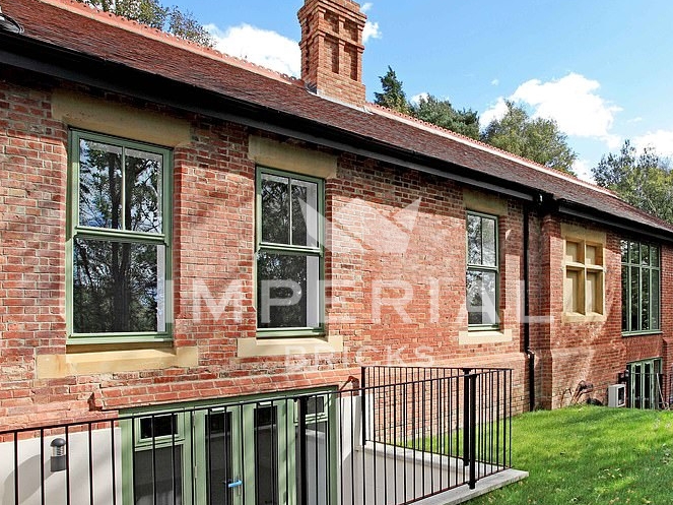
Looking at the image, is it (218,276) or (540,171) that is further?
(540,171)

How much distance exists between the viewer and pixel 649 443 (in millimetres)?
6710

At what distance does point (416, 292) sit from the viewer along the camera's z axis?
7860mm

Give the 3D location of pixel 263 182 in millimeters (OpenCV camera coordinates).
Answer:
(-892, -853, 6653)

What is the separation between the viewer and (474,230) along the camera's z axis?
9.10 metres

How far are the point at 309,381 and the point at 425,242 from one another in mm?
2877

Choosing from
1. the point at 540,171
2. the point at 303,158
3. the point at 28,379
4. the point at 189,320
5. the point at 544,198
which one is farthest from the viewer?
the point at 540,171

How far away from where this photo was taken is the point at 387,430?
7.28 m

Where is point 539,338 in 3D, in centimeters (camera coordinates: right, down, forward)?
(379, 161, 974)

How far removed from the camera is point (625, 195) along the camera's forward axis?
3919 cm

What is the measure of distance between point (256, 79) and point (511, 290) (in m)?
5.60

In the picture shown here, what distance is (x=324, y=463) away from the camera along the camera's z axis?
682 centimetres

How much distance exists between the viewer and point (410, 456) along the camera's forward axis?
6.08 metres

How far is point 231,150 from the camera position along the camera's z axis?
616cm

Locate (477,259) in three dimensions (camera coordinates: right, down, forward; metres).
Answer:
(2.41, 0.12, 9.03)

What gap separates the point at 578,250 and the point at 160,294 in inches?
341

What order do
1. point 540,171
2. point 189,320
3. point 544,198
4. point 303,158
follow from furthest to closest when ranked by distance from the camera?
1. point 540,171
2. point 544,198
3. point 303,158
4. point 189,320

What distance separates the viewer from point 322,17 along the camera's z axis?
32.6 ft

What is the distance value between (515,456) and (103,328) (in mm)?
5013

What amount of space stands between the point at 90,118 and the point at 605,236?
34.4 ft

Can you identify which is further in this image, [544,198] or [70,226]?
[544,198]

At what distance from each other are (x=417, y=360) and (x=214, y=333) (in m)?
3.26

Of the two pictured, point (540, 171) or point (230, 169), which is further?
point (540, 171)
